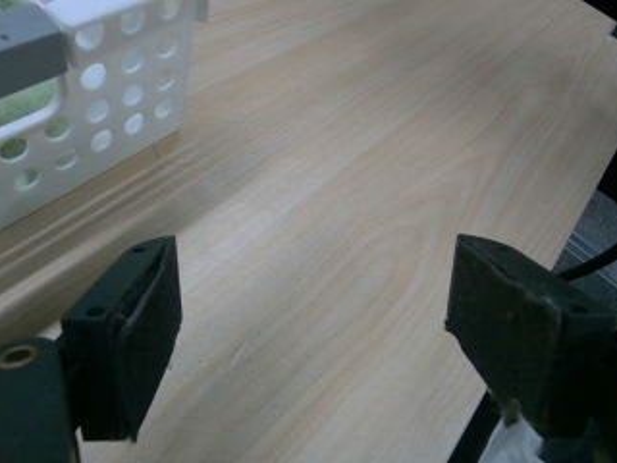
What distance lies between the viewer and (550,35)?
14.45 inches

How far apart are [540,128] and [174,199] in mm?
244

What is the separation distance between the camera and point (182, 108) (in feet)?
0.596

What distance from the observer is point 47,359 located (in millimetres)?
59

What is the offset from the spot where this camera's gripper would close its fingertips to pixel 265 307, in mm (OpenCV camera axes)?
(-20, 22, 48)

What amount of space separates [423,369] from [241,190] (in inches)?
4.21

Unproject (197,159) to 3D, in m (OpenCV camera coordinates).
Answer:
(-0.051, -0.033, 0.190)

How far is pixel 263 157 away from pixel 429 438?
0.453 feet

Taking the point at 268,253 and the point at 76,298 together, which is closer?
the point at 76,298

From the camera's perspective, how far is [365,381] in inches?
6.24

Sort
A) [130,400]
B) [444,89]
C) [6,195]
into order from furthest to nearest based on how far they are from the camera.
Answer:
[444,89] > [6,195] > [130,400]

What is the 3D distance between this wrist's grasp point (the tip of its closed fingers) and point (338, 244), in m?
0.075

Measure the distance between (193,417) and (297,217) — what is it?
9.3cm

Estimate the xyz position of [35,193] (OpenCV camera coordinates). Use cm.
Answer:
(-9.8, -1.4, 14.4)

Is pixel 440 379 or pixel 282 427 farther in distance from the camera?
pixel 440 379

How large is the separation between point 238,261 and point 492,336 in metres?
0.108

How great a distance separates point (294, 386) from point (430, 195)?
124 millimetres

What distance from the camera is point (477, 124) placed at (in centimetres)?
26.8

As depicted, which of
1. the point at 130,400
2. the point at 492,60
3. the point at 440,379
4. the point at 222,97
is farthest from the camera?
the point at 492,60

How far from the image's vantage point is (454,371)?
0.172m

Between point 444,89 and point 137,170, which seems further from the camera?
point 444,89

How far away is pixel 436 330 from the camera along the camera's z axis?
0.179 m

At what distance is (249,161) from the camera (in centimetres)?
19.8

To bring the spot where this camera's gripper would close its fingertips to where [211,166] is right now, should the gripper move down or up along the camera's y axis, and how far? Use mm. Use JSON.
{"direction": "up", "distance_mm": 37}

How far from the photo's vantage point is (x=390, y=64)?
27.7 centimetres

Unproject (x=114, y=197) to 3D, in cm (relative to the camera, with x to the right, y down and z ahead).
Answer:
(-8.0, -1.4, 16.7)

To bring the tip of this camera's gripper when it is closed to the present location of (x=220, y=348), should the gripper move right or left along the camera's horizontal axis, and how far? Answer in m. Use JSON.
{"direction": "left", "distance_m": 0.034}
